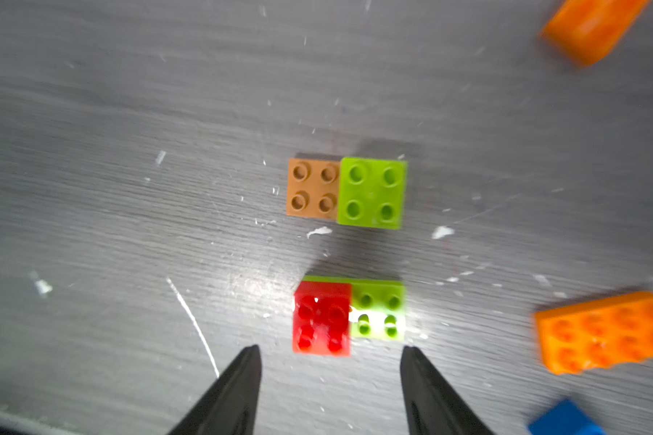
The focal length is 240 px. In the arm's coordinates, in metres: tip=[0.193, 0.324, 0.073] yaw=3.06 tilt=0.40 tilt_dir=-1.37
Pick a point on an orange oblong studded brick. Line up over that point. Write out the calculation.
Orange oblong studded brick: at (607, 331)
Going straight down, the gripper lands at: (348, 315)
Offset right in the image ≈ 0.141 m
Offset up in the image ≈ -0.010 m
Image right, in the arm's axes = (cos(yaw), sin(yaw)) = (cos(3.06), sin(3.06)) = (-0.997, 0.082)
Image up, in the arm's axes = (-sin(yaw), cos(yaw)) = (-0.082, -0.997)
Move = offset right · image right + offset up · image up = 0.141 · (-0.997, 0.082) + (-0.010) · (-0.082, -0.997) = (-0.140, 0.022) m
Goal = tip + move = (0.193, 0.324) + (-0.140, 0.022) = (0.053, 0.346) m
Distance to move = √((-0.140)² + 0.022²) = 0.142 m
Lined up to begin with (within 0.02 m)? 0.142 ≥ 0.02, so no
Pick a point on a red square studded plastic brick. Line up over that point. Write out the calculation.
Red square studded plastic brick: at (322, 319)
Going straight down, the gripper lands at: (348, 315)
Offset right in the image ≈ -0.014 m
Offset up in the image ≈ -0.002 m
Image right, in the arm's axes = (cos(yaw), sin(yaw)) = (cos(3.06), sin(3.06)) = (-0.997, 0.082)
Image up, in the arm's axes = (-sin(yaw), cos(yaw)) = (-0.082, -0.997)
Move = offset right · image right + offset up · image up = -0.014 · (-0.997, 0.082) + (-0.002) · (-0.082, -0.997) = (0.014, 0.001) m
Goal = tip + move = (0.193, 0.324) + (0.014, 0.001) = (0.207, 0.325) m
Distance to move = √(0.014² + 0.001²) = 0.014 m
Lined up to begin with (within 0.02 m)? 0.014 < 0.02, so yes
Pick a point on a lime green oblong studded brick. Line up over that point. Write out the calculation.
Lime green oblong studded brick: at (379, 314)
Going straight down, the gripper lands at: (348, 315)
Offset right in the image ≈ 0.017 m
Offset up in the image ≈ -0.005 m
Image right, in the arm's axes = (cos(yaw), sin(yaw)) = (cos(3.06), sin(3.06)) = (-0.997, 0.082)
Image up, in the arm's axes = (-sin(yaw), cos(yaw)) = (-0.082, -0.997)
Move = offset right · image right + offset up · image up = 0.017 · (-0.997, 0.082) + (-0.005) · (-0.082, -0.997) = (-0.017, 0.006) m
Goal = tip + move = (0.193, 0.324) + (-0.017, 0.006) = (0.176, 0.330) m
Distance to move = √((-0.017)² + 0.006²) = 0.018 m
Lined up to begin with (within 0.02 m)? 0.018 < 0.02, so yes
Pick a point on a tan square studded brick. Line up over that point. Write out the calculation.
Tan square studded brick: at (312, 188)
Going straight down, the gripper lands at: (348, 315)
Offset right in the image ≈ -0.022 m
Offset up in the image ≈ 0.063 m
Image right, in the arm's axes = (cos(yaw), sin(yaw)) = (cos(3.06), sin(3.06)) = (-0.997, 0.082)
Image up, in the arm's axes = (-sin(yaw), cos(yaw)) = (-0.082, -0.997)
Move = offset right · image right + offset up · image up = -0.022 · (-0.997, 0.082) + 0.063 · (-0.082, -0.997) = (0.017, -0.065) m
Goal = tip + move = (0.193, 0.324) + (0.017, -0.065) = (0.210, 0.259) m
Distance to move = √(0.017² + (-0.065)²) = 0.067 m
Lined up to begin with (within 0.02 m)? 0.067 ≥ 0.02, so no
